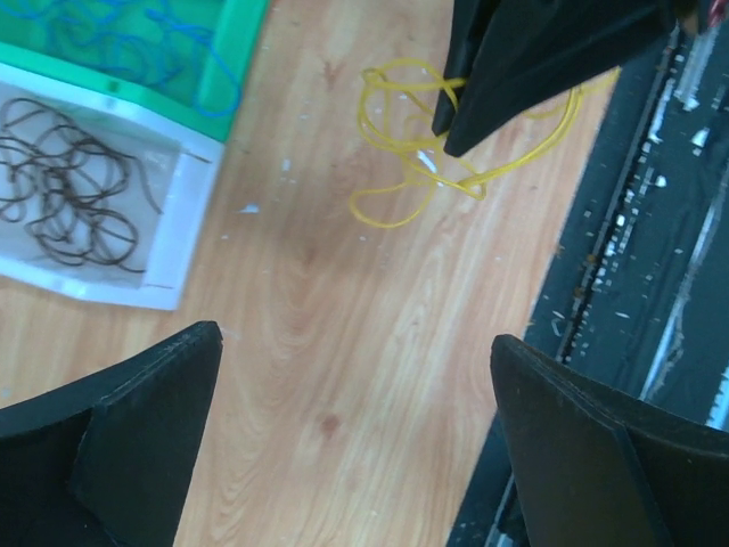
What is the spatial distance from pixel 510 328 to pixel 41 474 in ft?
1.131

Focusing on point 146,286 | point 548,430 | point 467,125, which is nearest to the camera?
point 548,430

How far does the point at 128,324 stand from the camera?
1.200ft

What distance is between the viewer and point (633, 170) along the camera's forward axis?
14.85 inches

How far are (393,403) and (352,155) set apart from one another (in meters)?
0.189

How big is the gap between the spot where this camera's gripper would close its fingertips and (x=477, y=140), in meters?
0.093

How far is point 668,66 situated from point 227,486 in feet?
1.519

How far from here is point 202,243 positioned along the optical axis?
1.201ft

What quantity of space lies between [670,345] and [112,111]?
1.371ft

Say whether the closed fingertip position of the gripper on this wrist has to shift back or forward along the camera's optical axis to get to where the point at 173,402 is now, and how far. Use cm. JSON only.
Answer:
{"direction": "back", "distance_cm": 3.6}

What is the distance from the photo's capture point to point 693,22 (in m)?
0.145

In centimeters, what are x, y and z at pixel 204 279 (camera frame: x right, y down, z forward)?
(-12.0, 0.5, 36.7)

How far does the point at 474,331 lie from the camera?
0.373 meters

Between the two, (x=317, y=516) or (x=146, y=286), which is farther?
(x=317, y=516)

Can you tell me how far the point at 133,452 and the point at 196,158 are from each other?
266 mm

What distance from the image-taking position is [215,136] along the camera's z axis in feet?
1.078

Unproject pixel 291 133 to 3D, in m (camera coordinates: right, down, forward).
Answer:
(-0.055, -0.104, 0.367)

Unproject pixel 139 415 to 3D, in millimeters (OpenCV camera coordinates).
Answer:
(-45, 28, 96)

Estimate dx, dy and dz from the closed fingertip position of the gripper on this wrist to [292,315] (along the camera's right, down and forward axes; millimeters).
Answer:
(-51, 11, 220)

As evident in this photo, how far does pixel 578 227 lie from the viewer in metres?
0.380

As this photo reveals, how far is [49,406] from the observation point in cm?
8.2

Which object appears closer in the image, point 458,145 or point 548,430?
point 548,430

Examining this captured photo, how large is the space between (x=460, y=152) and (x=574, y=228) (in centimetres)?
22.6

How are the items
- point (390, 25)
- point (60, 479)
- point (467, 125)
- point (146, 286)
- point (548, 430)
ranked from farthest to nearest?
1. point (390, 25)
2. point (146, 286)
3. point (467, 125)
4. point (548, 430)
5. point (60, 479)

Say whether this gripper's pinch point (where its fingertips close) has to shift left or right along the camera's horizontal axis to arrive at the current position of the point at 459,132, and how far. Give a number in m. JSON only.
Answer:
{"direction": "right", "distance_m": 0.038}

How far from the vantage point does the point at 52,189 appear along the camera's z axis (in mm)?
351

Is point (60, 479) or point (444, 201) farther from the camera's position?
point (444, 201)
